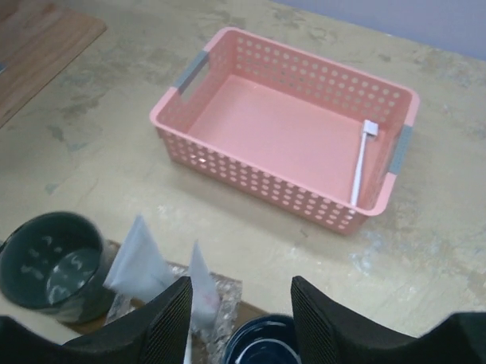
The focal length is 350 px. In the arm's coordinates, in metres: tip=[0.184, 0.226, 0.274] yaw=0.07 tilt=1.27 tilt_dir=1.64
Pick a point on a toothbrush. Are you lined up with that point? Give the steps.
Toothbrush: at (371, 129)
Spot straight below the gripper: (242, 338)
Offset right in the picture ~ 0.190 m
Offset up in the picture ~ 0.300 m
Picture right, in the arm's axes = (cos(yaw), sin(yaw)) = (cos(0.07), sin(0.07)) = (0.998, 0.070)
Picture up, in the arm's axes = (-sin(yaw), cos(yaw)) = (-0.070, 0.998)
Move = offset right * picture right + offset up * picture up = 0.190 * (0.998, 0.070) + 0.300 * (-0.070, 0.998) = (0.169, 0.313) m
Goal = tip + move = (0.184, 0.226) + (0.169, 0.313) = (0.353, 0.539) m
Distance to move = sqrt(0.169**2 + 0.313**2) = 0.356 m
Lined up (within 0.02 m)? 0.356 >= 0.02, so no
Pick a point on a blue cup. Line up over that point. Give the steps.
Blue cup: at (261, 358)
Spot straight below the gripper: (242, 338)
Offset right in the picture ~ 0.016 m
Offset up in the picture ~ -0.011 m
Picture right, in the arm's axes = (cos(yaw), sin(yaw)) = (cos(0.07), sin(0.07)) = (0.998, 0.070)
Picture up, in the arm's axes = (-sin(yaw), cos(yaw)) = (-0.070, 0.998)
Move = offset right * picture right + offset up * picture up = 0.016 * (0.998, 0.070) + (-0.011) * (-0.070, 0.998) = (0.017, -0.010) m
Goal = tip + move = (0.184, 0.226) + (0.017, -0.010) = (0.201, 0.216) m
Distance to move = sqrt(0.017**2 + (-0.010)**2) = 0.01972 m
Lined up before the move (within 0.02 m)? 0.01972 < 0.02, so yes
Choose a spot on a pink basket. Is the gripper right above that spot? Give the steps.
Pink basket: at (259, 127)
Spot straight below the gripper: (242, 338)
Offset right in the picture ~ 0.025 m
Offset up in the picture ~ 0.314 m
Picture right, in the arm's axes = (cos(yaw), sin(yaw)) = (cos(0.07), sin(0.07)) = (0.998, 0.070)
Picture up, in the arm's axes = (-sin(yaw), cos(yaw)) = (-0.070, 0.998)
Move = offset right * picture right + offset up * picture up = 0.025 * (0.998, 0.070) + 0.314 * (-0.070, 0.998) = (0.003, 0.315) m
Goal = tip + move = (0.184, 0.226) + (0.003, 0.315) = (0.187, 0.541) m
Distance to move = sqrt(0.003**2 + 0.315**2) = 0.315 m
Lined up (within 0.02 m)? 0.315 >= 0.02, so no
